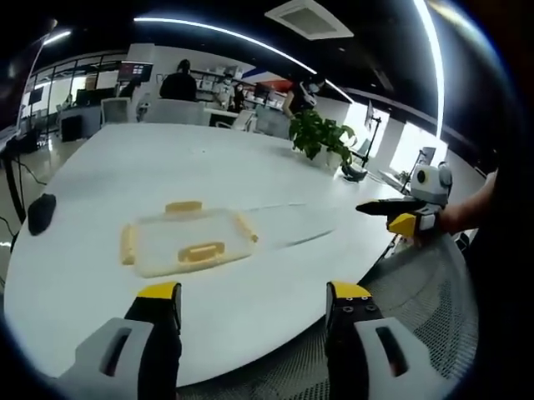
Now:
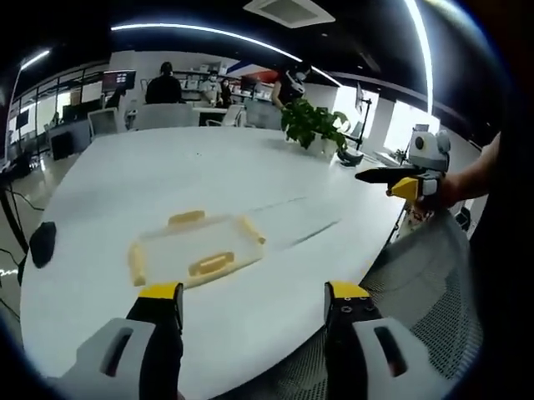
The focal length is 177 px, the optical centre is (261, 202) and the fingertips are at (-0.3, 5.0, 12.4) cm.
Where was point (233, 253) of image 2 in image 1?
[223, 244]
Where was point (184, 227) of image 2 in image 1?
[180, 216]
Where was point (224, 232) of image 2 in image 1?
[218, 225]
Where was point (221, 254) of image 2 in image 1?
[212, 243]
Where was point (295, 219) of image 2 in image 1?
[291, 223]
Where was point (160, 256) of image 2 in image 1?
[152, 240]
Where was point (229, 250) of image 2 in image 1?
[221, 240]
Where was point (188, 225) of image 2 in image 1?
[185, 214]
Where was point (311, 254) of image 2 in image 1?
[303, 258]
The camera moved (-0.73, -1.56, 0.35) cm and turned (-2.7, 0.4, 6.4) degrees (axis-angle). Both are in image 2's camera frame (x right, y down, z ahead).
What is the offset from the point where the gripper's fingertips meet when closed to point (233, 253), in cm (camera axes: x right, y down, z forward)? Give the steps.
In image 1: (223, 244)
Lens distortion: small
Corrected for the turn = (223, 244) rotated by (2.7, -0.4, -6.4) degrees = (227, 239)
Disparity in y = 239 - 253 = -14 px
Pixels from centre = 239 - 202 = 37 px
Depth = (focal length * move down - pixels from centre * move ahead) / disparity = (177 * (-1.56) - 37 * 0.35) / (-14) = (-276.12 - 12.95) / (-14) = -289.07 / (-14) = 20.6 cm
Right of the camera: about -3.4 cm
Down from the camera: about 6.2 cm
From the fingertips = (right, down, depth) - fingertips = (-3.4, 6.2, 20.6) - (-0.3, 5.0, 12.4) = (-3.1, 1.2, 8.2) cm
Between the fingers? no
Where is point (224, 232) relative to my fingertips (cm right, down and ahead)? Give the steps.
In image 1: (218, 225)
Lens distortion: too large to triangulate
Depth: about 28.2 cm
Right of the camera: about -6.1 cm
Down from the camera: about 4.9 cm
From the fingertips = (right, down, depth) - fingertips = (-6.1, 4.9, 28.2) - (-0.3, 5.0, 12.4) = (-5.8, -0.1, 15.8) cm
Between the fingers? no
